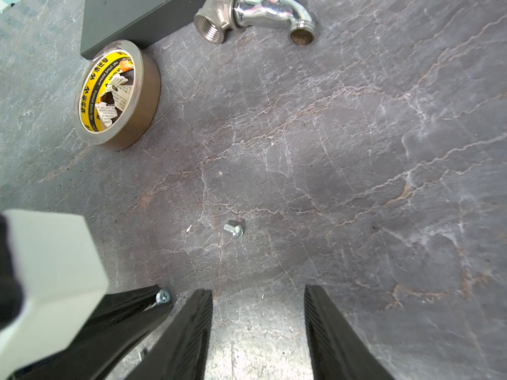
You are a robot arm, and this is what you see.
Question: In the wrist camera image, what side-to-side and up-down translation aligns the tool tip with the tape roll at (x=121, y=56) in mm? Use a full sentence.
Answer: Depth aside, aligning with the tape roll needs a move of 140 millimeters left and 99 millimeters up.

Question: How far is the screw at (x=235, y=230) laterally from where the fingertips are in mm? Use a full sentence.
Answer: With respect to the gripper tips, the lateral displacement of the screw at (x=235, y=230) is 16 millimeters left.

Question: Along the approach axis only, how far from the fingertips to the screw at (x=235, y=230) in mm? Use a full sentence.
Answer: For the fingertips to be even with the screw at (x=235, y=230), the arm must advance 57 millimeters.

